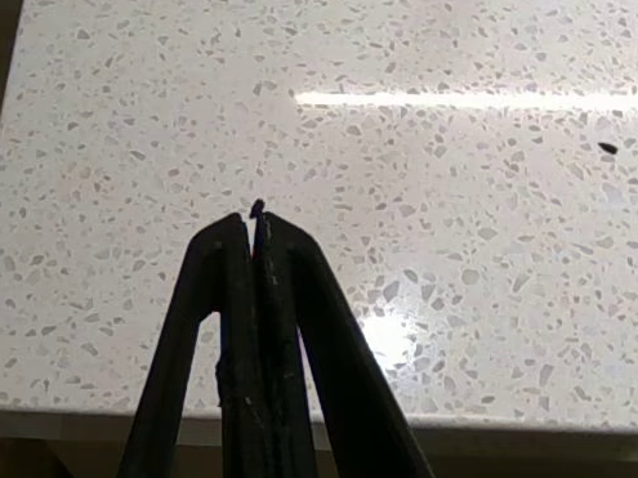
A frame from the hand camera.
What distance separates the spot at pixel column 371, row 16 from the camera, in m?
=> 0.344 meters
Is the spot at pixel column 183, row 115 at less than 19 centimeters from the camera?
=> no
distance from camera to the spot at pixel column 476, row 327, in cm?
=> 28.2 centimeters
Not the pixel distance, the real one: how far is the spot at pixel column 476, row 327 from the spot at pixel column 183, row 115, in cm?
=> 13.0 centimeters
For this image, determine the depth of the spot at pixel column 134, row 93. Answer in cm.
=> 31.7 centimeters
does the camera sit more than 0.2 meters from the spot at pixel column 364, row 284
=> yes
